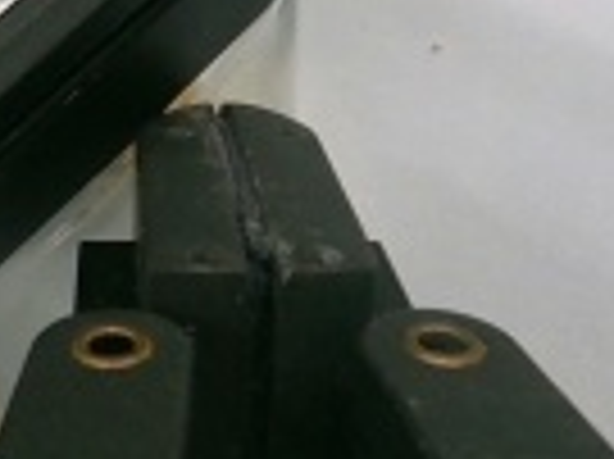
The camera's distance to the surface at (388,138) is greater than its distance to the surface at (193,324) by 9.9cm.
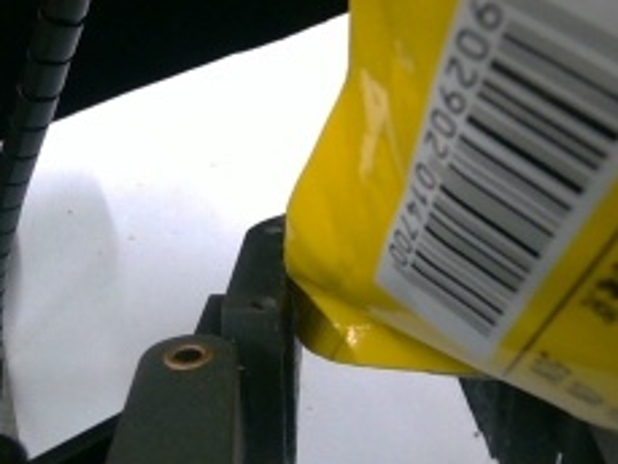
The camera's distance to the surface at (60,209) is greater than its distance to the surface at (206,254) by 4.3cm.
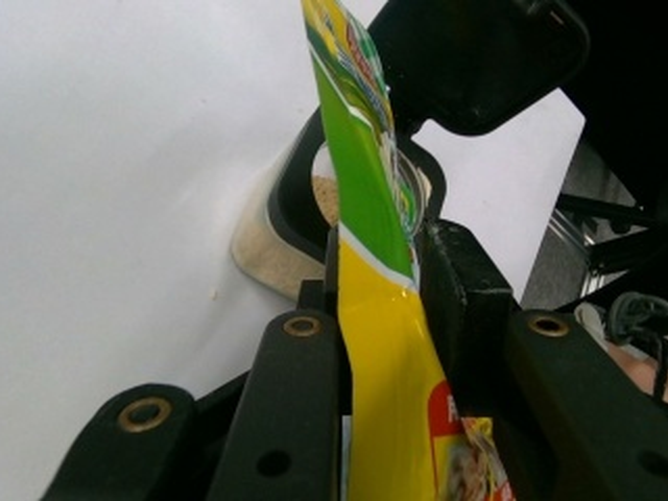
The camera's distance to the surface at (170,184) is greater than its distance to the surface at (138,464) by 19.1cm.
